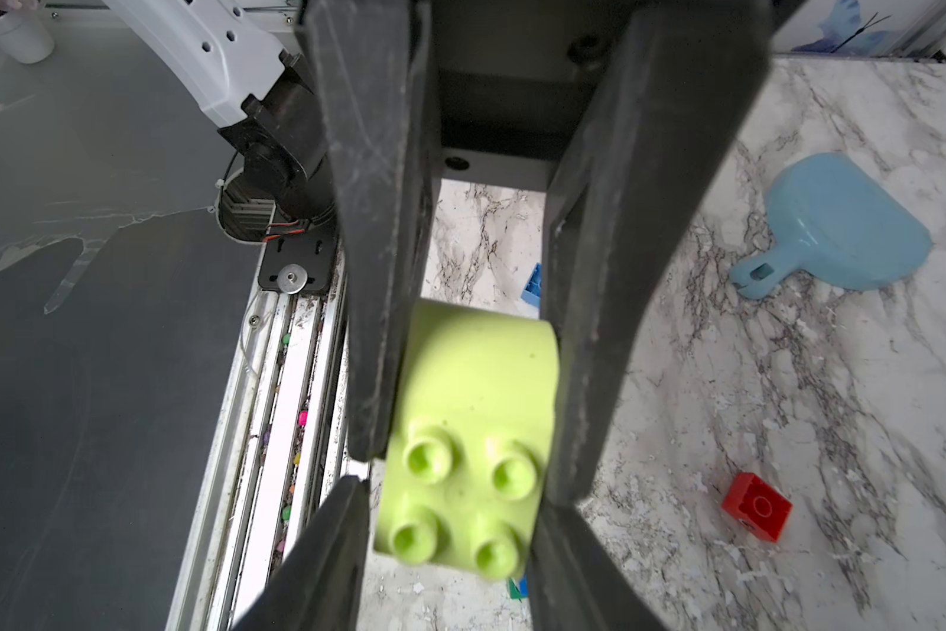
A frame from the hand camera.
Where do I need to move, side to side and up and down, to be pointing at the lime lego brick?
a) 0.7 centimeters right, 3.0 centimeters up b) 0.7 centimeters right, 3.0 centimeters down
a
